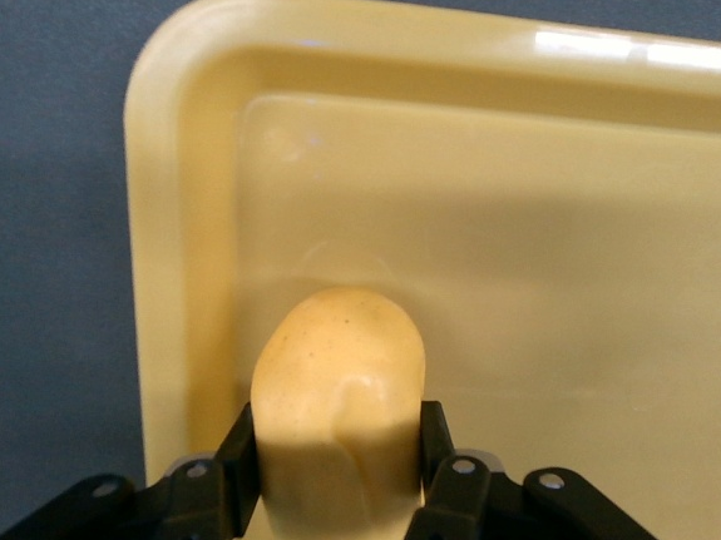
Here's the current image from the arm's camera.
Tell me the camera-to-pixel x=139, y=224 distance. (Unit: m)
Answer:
Close to 0.140 m.
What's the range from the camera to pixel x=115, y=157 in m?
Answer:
Close to 0.161 m.
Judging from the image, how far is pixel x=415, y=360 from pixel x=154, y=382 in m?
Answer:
Approximately 0.083 m.
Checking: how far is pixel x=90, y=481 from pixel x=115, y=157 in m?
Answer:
0.101 m
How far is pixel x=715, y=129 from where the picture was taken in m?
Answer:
Approximately 0.169 m.
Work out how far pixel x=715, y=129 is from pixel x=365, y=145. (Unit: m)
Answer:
It comes to 0.126 m.
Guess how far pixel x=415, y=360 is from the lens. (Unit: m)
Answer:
It's 0.146 m away.
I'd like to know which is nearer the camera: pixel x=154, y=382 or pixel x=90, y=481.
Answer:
Pixel x=90, y=481, I think.
